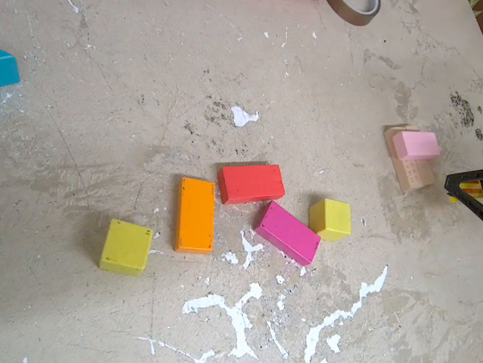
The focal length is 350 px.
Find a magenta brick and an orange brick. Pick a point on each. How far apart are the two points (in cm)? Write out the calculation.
Magenta brick: at (287, 233), depth ≈ 32.7 cm
Orange brick: at (196, 217), depth ≈ 29.2 cm
Offset across the image ≈ 7.8 cm
Depth offset = 32.7 − 29.2 = 3.5 cm
Total distance = √(offset across the image² + depth offset²) = √(7.8² + 3.5²) = 8.5 cm
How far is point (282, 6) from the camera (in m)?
0.425
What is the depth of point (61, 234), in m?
0.257
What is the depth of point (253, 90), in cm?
37.2
